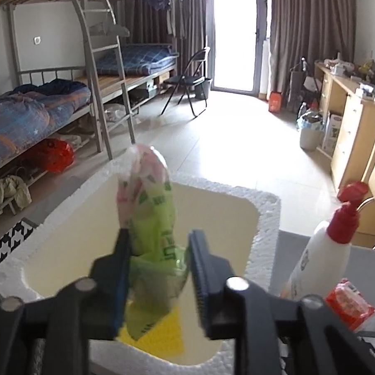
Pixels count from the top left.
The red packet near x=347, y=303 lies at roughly 25.8 cm from the camera.
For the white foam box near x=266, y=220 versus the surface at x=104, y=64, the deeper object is the surface at x=104, y=64.
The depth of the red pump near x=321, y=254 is 19.9 cm.
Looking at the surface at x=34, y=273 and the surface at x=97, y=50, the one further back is the surface at x=97, y=50.
